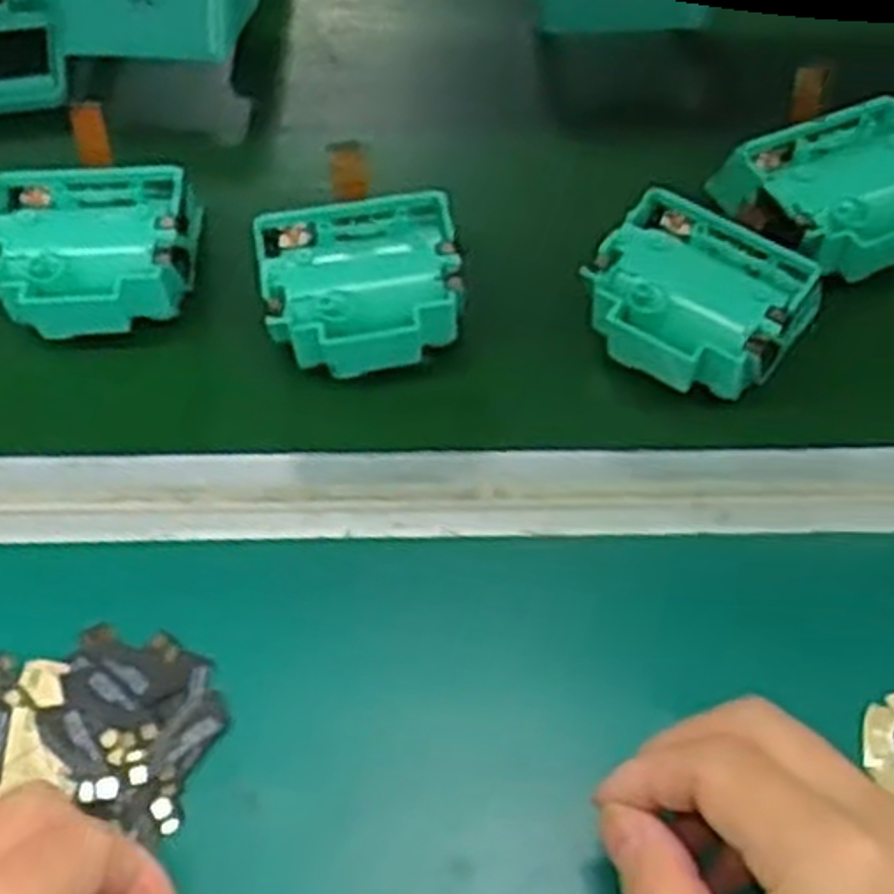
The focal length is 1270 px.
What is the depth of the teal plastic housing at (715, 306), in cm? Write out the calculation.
Edges: (595, 252), (791, 347)
Physical size ≈ 8.3 cm
Size in the image = √((791 − 595)² + (347 − 252)²) = 218 px
Distance = focal length × physical size ÷ size in the image = 1270 × 8.3 ÷ 218 = 48.4 cm
